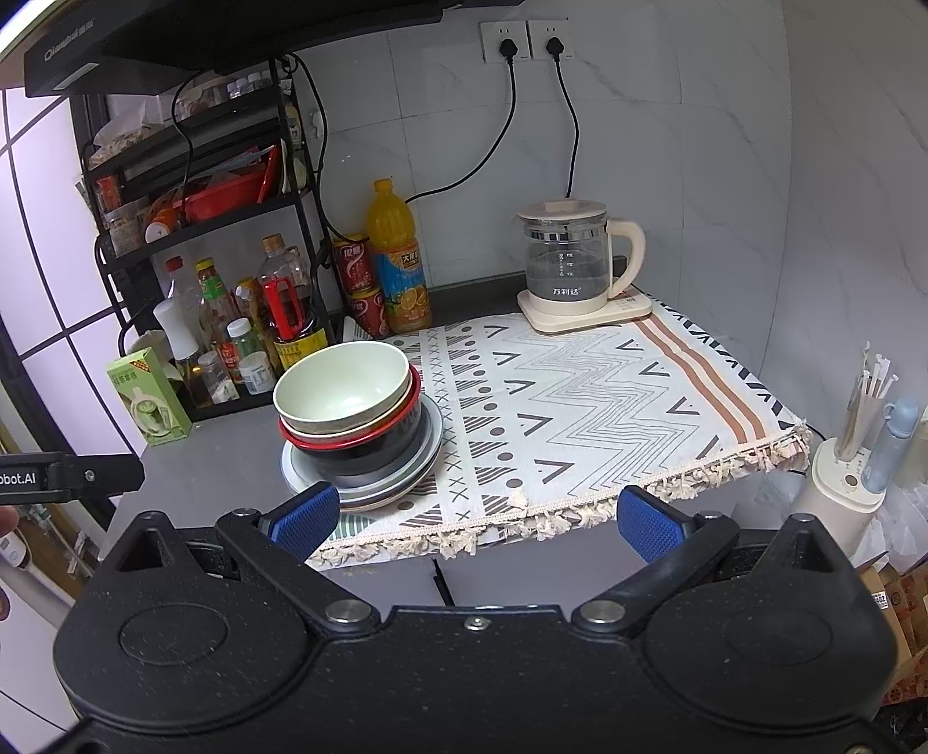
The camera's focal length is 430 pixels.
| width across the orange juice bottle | 7.6 cm |
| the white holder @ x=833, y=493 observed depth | 59.4 cm |
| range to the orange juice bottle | 65.2 cm |
